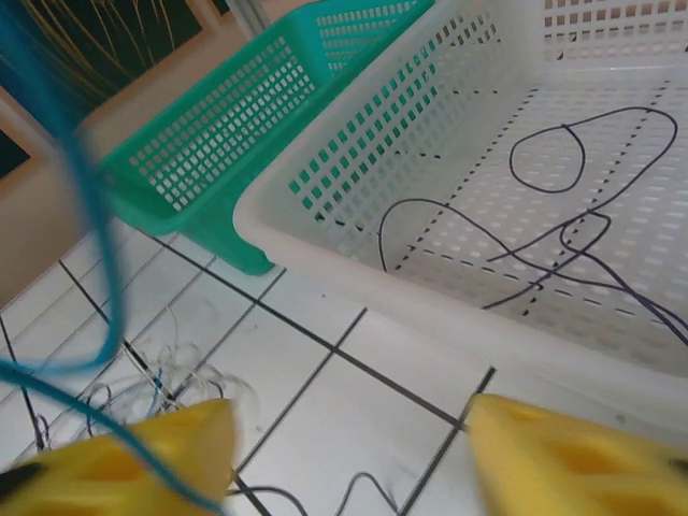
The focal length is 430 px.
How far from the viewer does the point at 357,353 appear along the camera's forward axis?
0.928 ft

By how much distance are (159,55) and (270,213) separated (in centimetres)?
60.1

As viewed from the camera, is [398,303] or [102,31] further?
[102,31]

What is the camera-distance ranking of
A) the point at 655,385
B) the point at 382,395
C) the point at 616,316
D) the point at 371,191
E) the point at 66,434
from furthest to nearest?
the point at 66,434 → the point at 371,191 → the point at 382,395 → the point at 616,316 → the point at 655,385

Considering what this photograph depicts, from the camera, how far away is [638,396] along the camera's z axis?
10.7 centimetres

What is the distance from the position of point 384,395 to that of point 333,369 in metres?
0.042

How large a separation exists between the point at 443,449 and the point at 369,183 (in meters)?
0.186

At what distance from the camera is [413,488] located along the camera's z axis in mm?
214

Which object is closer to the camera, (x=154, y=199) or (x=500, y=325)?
(x=500, y=325)

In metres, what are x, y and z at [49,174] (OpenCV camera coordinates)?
(-0.447, -0.134, 0.639)

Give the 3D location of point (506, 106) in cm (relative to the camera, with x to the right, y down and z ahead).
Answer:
(14.8, -14.1, 38.2)

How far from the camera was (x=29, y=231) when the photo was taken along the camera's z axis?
64.0 centimetres

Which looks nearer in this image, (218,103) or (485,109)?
(485,109)

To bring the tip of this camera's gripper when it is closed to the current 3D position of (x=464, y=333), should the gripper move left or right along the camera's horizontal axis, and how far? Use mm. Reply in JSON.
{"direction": "right", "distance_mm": 38}

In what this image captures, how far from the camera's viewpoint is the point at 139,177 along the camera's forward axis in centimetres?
47.9

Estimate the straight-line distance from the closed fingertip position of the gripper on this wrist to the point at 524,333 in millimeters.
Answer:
66

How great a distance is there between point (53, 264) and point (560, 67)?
0.679 m

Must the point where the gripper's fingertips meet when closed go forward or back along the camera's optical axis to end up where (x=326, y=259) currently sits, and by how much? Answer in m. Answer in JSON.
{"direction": "forward", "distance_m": 0.099}

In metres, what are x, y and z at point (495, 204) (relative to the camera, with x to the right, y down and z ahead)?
(0.111, -0.042, 0.311)

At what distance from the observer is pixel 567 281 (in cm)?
24.7

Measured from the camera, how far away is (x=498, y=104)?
1.252 feet

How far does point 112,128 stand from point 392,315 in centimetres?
69.0

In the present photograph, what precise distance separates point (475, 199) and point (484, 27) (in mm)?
159

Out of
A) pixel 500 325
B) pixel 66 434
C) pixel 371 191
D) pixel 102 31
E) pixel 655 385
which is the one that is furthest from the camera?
pixel 102 31

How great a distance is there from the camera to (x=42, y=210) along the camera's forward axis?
64.4 centimetres

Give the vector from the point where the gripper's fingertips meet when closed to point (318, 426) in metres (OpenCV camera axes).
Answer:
(-0.017, 0.066, 0.166)

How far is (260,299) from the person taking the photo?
0.361 meters
